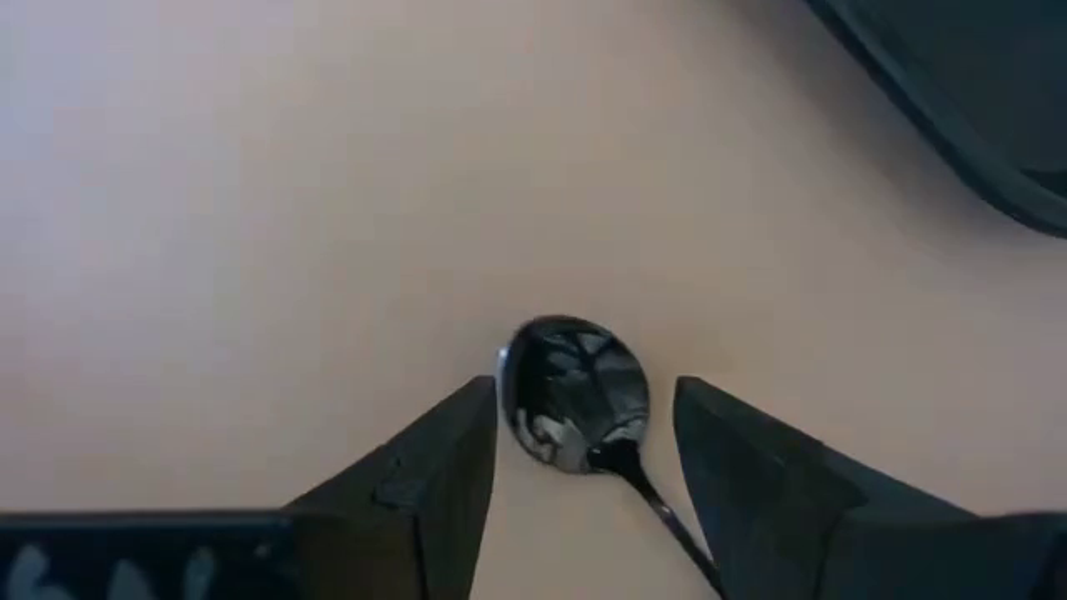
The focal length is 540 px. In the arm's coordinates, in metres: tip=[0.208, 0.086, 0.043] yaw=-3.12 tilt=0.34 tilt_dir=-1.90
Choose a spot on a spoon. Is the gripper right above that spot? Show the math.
Spoon: pixel (572, 384)
Going straight down, the gripper lands at: (568, 380)
Gap right in the picture ≈ 0.001 m
Gap up in the picture ≈ 0.000 m
Picture right, in the arm's axes = (cos(yaw), sin(yaw)) = (cos(-3.12), sin(-3.12)) = (-1.000, -0.022)
Picture up, in the arm's axes = (-sin(yaw), cos(yaw)) = (0.022, -1.000)
Move = gap right × picture right + gap up × picture up = 0.001 × (-1.000, -0.022) + 0.000 × (0.022, -1.000) = (-0.001, 0.000) m
New position = tip + move = (0.208, 0.086) + (-0.001, 0.000) = (0.207, 0.086) m
Length of the move = √((-0.001)² + 0.000²) = 0.001 m
Lined up (within 0.02 m)? 0.001 < 0.02, so yes
